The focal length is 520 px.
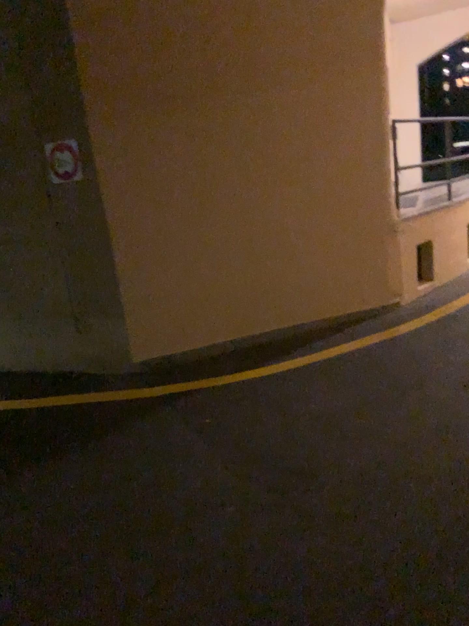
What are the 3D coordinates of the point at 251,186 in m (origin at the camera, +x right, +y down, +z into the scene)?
(0.16, -1.03, 4.44)

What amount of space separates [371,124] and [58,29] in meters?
2.85

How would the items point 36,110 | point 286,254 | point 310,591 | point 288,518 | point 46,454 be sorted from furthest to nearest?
point 286,254
point 36,110
point 46,454
point 288,518
point 310,591

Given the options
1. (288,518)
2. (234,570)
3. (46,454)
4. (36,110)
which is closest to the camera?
(234,570)

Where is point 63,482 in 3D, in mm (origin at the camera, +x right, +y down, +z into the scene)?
(-928, 958, 2822)

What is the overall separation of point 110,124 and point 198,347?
1.92 m

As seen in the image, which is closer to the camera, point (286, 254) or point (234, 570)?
point (234, 570)

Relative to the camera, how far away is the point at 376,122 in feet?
16.2

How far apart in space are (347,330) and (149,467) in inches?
95.1

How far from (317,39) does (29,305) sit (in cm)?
336

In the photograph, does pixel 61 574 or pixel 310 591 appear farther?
pixel 61 574

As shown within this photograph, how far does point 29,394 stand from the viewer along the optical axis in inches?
162

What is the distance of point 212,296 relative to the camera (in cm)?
448

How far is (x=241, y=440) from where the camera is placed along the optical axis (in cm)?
300

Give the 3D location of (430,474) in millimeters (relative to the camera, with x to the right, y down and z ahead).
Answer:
(923, 789, 2426)

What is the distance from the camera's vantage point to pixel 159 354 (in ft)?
14.3

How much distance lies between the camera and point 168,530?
2.31 metres

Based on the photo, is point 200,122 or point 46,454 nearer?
point 46,454

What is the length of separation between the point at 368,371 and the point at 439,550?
1772mm

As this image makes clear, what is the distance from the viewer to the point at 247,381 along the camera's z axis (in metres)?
3.81

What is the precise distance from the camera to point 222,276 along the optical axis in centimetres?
448

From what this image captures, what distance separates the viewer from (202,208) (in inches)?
169

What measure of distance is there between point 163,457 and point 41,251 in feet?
7.05
